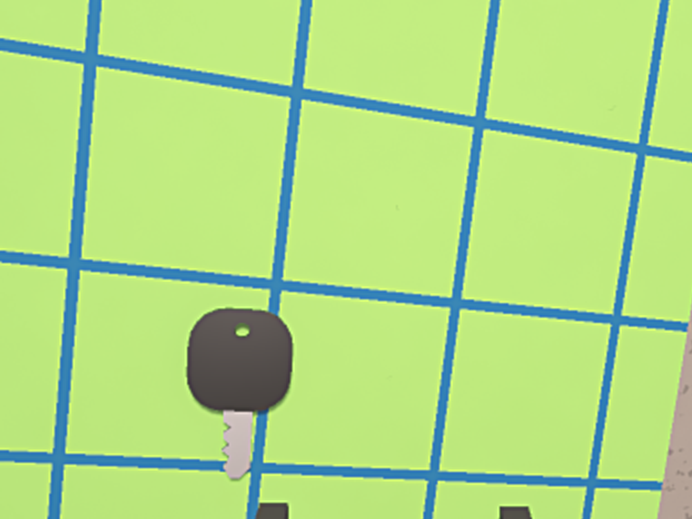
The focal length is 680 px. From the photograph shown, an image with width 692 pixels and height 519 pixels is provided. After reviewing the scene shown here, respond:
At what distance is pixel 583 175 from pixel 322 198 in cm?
7.8

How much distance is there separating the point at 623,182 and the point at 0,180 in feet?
0.562

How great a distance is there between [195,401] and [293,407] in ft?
0.088

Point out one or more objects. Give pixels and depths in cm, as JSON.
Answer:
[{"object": "key", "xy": [238, 372], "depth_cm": 18.5}]

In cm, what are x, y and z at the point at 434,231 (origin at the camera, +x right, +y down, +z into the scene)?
(2.6, -0.8, 19.4)

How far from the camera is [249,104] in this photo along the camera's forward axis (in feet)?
0.607

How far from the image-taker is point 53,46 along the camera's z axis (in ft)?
0.582

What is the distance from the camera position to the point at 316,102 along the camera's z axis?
0.188 metres

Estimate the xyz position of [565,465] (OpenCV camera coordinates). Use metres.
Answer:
(0.068, 0.064, 0.204)

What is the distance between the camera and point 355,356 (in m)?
0.193

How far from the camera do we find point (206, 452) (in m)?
0.188

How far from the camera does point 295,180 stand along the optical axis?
18.8 cm

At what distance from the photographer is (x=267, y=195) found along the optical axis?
0.613ft

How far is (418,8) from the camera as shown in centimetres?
19.0
